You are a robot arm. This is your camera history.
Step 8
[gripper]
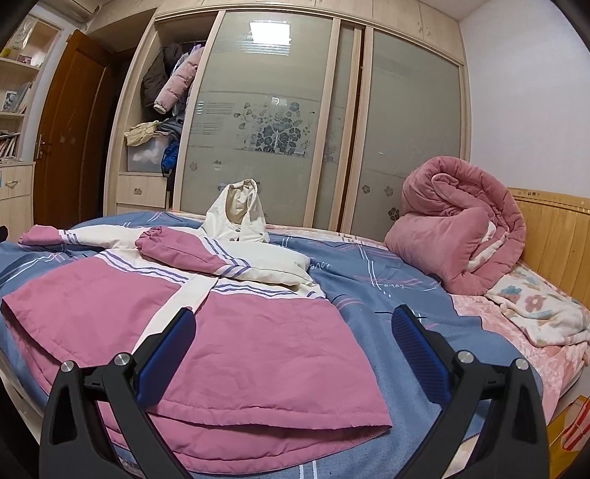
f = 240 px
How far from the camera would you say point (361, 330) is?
Roughly 34.3cm.

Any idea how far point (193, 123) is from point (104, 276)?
Roughly 113.5cm.

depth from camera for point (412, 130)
Roughly 120.4cm.

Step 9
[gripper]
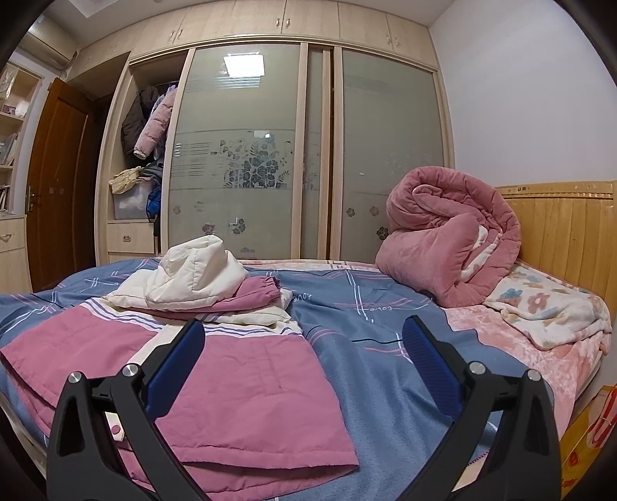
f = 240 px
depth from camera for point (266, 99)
Roughly 116.5cm.

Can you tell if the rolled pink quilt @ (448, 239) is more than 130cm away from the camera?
Nope.

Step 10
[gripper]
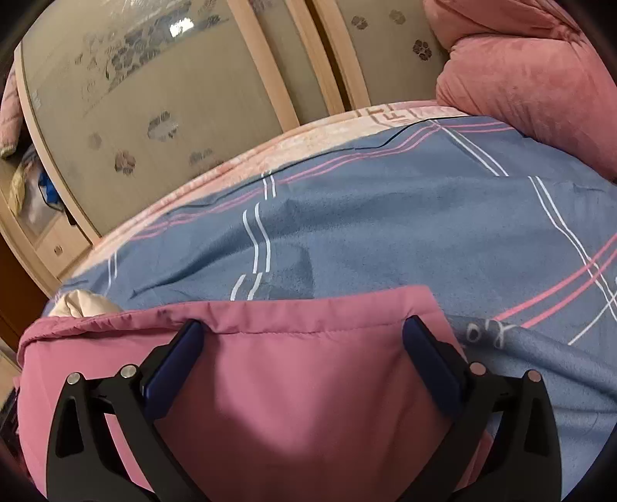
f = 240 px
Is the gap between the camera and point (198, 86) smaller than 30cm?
Nope.

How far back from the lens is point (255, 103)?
Roughly 52.9cm.

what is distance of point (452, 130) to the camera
Roughly 29.4cm.

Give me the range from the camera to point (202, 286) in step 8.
Roughly 41.3cm.

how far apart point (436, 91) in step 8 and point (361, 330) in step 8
Roughly 162.9cm.

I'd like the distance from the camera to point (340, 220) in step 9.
Roughly 130.6cm.

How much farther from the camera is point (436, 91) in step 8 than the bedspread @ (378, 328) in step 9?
67.4cm.

